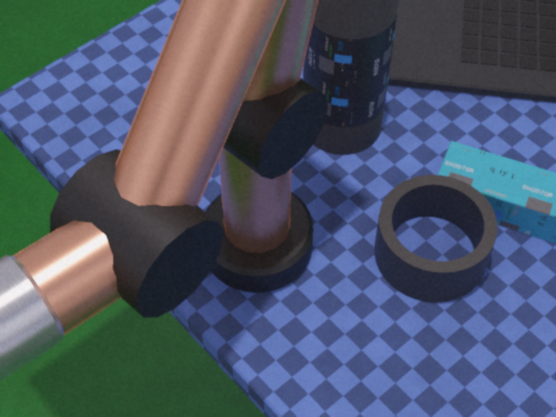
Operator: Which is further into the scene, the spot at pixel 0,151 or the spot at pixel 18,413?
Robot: spot at pixel 0,151
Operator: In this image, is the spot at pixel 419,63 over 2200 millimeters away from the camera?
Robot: no
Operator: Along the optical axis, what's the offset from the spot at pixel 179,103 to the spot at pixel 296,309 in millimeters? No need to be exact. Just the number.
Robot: 256
